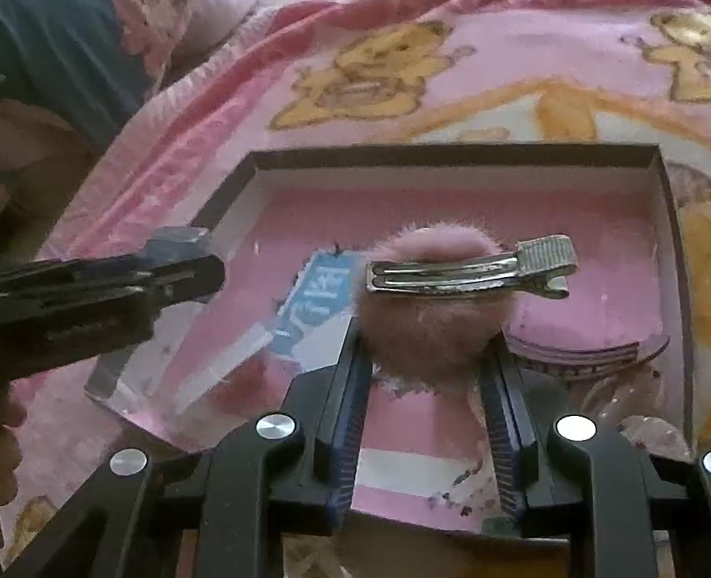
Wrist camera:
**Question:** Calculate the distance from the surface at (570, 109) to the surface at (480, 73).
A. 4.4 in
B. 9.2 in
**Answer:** A

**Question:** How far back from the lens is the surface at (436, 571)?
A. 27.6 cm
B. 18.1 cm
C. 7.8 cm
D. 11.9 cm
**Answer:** B

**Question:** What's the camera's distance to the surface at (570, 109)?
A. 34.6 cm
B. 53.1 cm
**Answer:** A

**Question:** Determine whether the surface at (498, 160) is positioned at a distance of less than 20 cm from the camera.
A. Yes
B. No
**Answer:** B

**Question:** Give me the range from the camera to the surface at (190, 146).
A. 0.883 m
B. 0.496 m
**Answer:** B

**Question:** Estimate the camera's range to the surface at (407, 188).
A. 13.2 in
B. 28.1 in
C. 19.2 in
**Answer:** A

